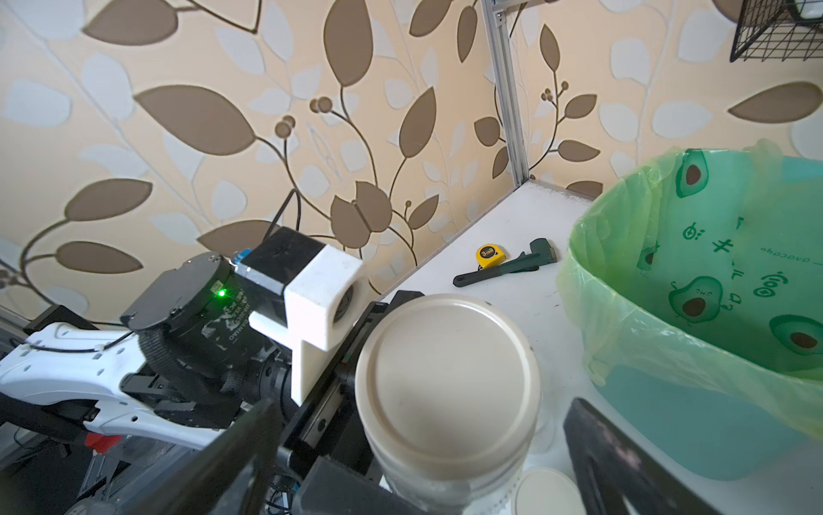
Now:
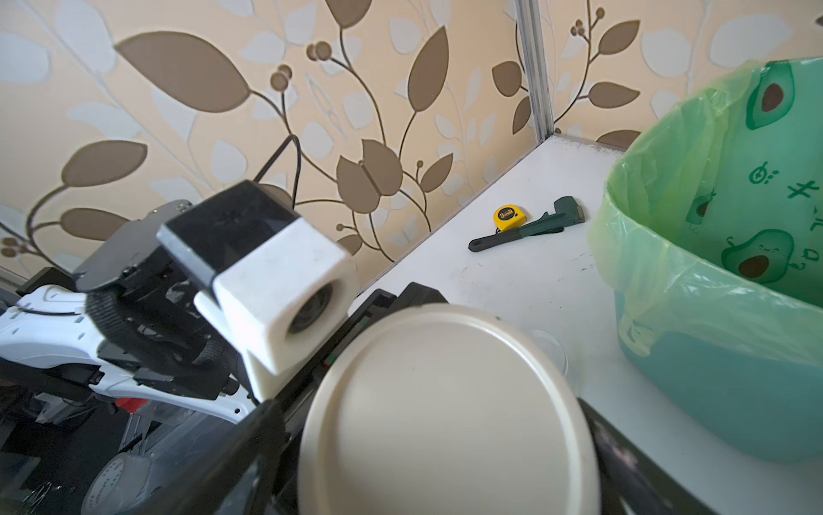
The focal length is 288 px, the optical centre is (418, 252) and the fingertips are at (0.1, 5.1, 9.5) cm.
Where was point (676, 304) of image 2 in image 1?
[622, 342]
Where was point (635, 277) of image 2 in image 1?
[593, 319]
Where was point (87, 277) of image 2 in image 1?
[137, 318]
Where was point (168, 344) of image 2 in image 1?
[198, 374]
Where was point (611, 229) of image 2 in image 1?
[573, 278]
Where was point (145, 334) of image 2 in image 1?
[182, 365]
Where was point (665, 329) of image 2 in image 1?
[615, 363]
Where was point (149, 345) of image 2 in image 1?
[186, 374]
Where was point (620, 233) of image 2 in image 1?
[580, 282]
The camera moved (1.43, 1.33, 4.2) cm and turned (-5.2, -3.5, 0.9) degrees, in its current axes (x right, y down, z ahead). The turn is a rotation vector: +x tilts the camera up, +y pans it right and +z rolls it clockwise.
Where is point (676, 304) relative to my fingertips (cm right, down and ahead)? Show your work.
In image 1: (622, 342)
Lens distortion: small
With the camera's turn undone = (622, 342) rotated by (5.2, 3.5, -0.9) degrees = (646, 314)
Shift in x = 646 - 676 = -30 px
Pixels from centre = 646 - 418 = 228 px
Depth = (focal length × move right - pixels from centre × move ahead) / shift = (288 × 1.43 - 228 × 4.2) / (-30) = (411.84 - 957.6) / (-30) = -545.76 / (-30) = 18.2 cm
Right of the camera ≈ 16.3 cm
Down from the camera ≈ 3.1 cm
From the fingertips = (right, down, depth) - fingertips = (16.3, 3.1, 18.2) - (0.1, 5.1, 9.5) = (16.2, -2.0, 8.7) cm
If I closed now, would that point be between the fingertips? no
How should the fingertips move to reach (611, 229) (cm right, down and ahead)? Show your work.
In image 1: (573, 278)
Lens distortion: small, but non-square pixels can throw off triangulation
Depth by eye ≈ 22.8 cm
Right of the camera = (x - centre x) × depth / focal length = (611 - 418) × 22.8 / 288 = 15.3 cm
Down from the camera = (y - centre y) × depth / focal length = (229 - 252) × 22.8 / 288 = -1.8 cm
From the fingertips = (right, down, depth) - fingertips = (15.3, -1.8, 22.8) - (0.1, 5.1, 9.5) = (15.2, -6.9, 13.3) cm
If I closed now, would that point be between the fingertips? no
